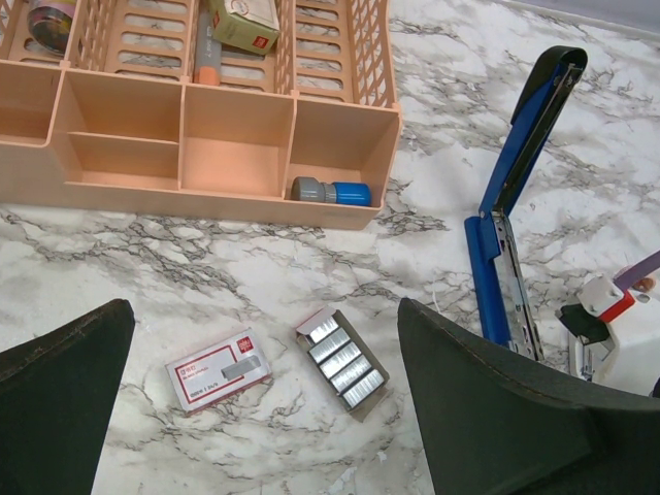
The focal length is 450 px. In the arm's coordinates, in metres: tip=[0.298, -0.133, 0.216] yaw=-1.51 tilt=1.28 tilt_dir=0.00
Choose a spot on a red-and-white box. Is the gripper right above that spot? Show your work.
Red-and-white box: pixel (228, 366)
Where the gripper would land: (221, 380)
Offset right in the picture ≈ 0.005 m
Offset up in the picture ≈ 0.010 m
Picture right, in the arm's axes = (cos(yaw), sin(yaw)) = (cos(-1.51), sin(-1.51)) = (0.061, -0.998)
Picture up, in the arm's axes = (-sin(yaw), cos(yaw)) = (0.998, 0.061)
Move = offset right · picture right + offset up · picture up = 0.005 · (0.061, -0.998) + 0.010 · (0.998, 0.061) = (0.010, -0.004) m
New position = tip + move = (0.298, -0.133) + (0.010, -0.004) = (0.308, -0.137) m
Length of the move = √(0.010² + (-0.004)²) = 0.011 m
Lined up (within 0.02 m)? 0.011 < 0.02, so yes
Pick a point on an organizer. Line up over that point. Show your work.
Organizer: pixel (83, 129)
Where the gripper would land: (221, 380)
Offset right in the picture ≈ -0.117 m
Offset up in the picture ≈ 0.183 m
Picture right, in the arm's axes = (cos(yaw), sin(yaw)) = (cos(-1.51), sin(-1.51)) = (0.061, -0.998)
Picture up, in the arm's axes = (-sin(yaw), cos(yaw)) = (0.998, 0.061)
Move = offset right · picture right + offset up · picture up = -0.117 · (0.061, -0.998) + 0.183 · (0.998, 0.061) = (0.175, 0.128) m
New position = tip + move = (0.298, -0.133) + (0.175, 0.128) = (0.473, -0.005) m
Length of the move = √(0.175² + 0.128²) = 0.217 m
Lined up already (within 0.02 m)? 0.217 ≥ 0.02, so no
